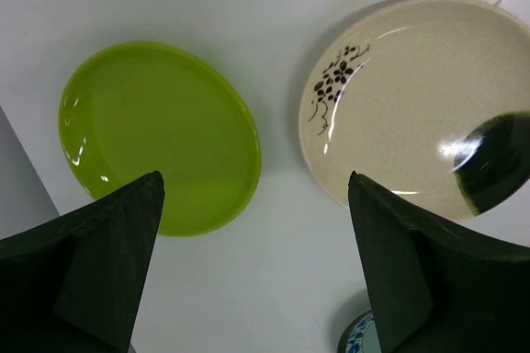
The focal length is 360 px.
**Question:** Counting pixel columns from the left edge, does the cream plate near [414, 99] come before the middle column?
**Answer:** No.

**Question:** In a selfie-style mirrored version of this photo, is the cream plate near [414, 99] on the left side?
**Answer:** Yes.

